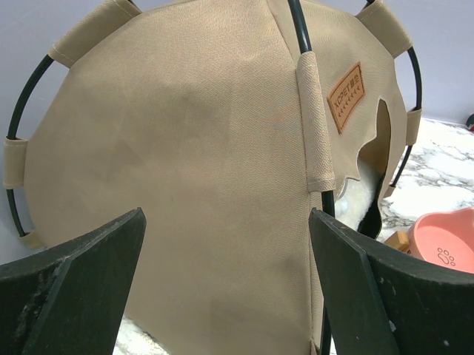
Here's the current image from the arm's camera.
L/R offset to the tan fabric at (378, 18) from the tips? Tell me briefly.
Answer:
Roughly 12.6 centimetres right for the tan fabric at (378, 18).
